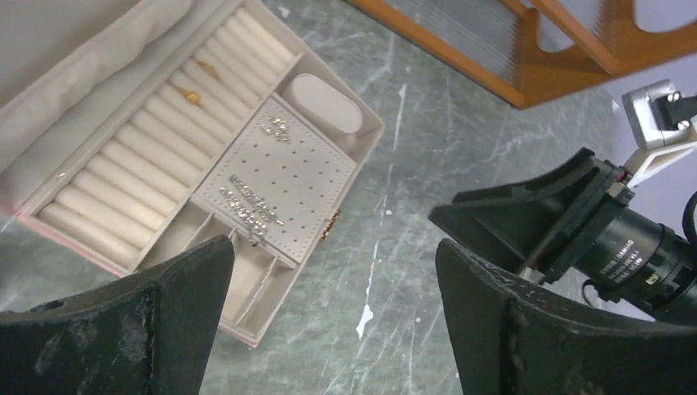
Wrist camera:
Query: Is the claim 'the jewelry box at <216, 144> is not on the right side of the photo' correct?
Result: yes
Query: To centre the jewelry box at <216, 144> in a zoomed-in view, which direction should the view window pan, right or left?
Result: left
